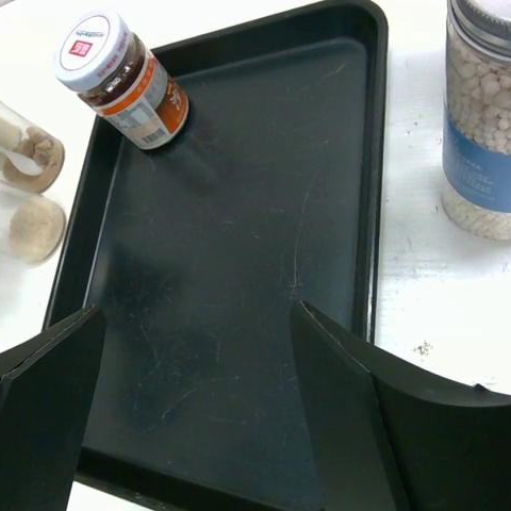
Verify: width of the bottle @ <105, 64> > 1.4 inches? Answer yes or no. -> Yes.
How much distance lies between the blue label @ <498, 181> and the bottle @ <105, 64>, point to point? No need to be exact. -> Roughly 9 inches.
Which one's nearer, the tray or the blue label? -> The blue label.
Please report the distance between the lens and the bottle @ <105, 64>. No need to be exact. -> Roughly 11 inches.
